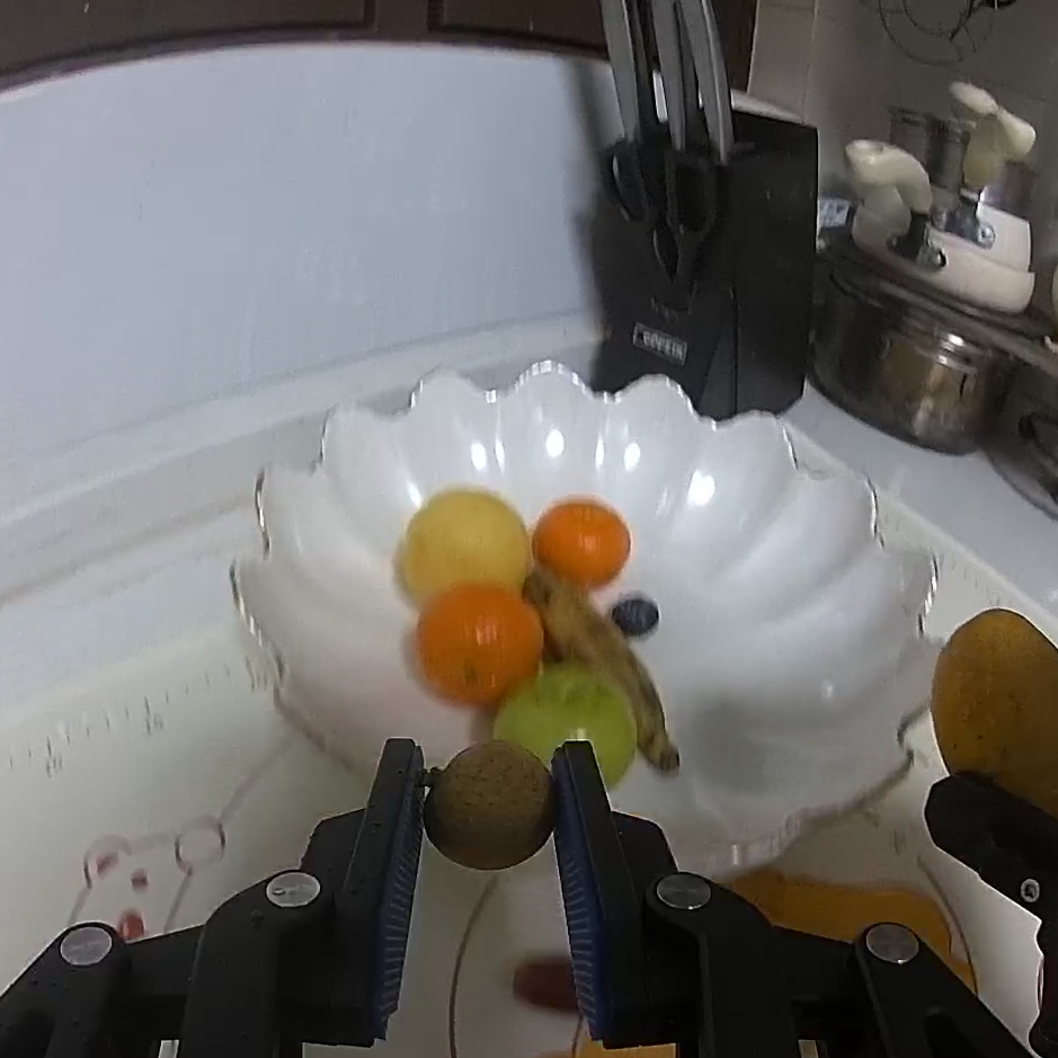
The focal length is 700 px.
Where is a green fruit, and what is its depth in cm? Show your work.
Pixel: (572, 702)
Opposite edges: (517, 692), (636, 745)
Span in the image = √((636 − 517)² + (745 − 692)²) = 130 px
Physical span ≈ 4.4 cm
Distance = focal length × physical span / span in the image = 700 × 4.4 / 130 = 23.7 cm
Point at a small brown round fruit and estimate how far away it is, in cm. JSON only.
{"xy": [491, 798], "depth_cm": 10.6}
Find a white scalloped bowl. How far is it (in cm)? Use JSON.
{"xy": [785, 656], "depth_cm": 29.5}
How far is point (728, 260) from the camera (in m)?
0.358
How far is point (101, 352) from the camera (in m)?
0.294
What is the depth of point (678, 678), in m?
0.291
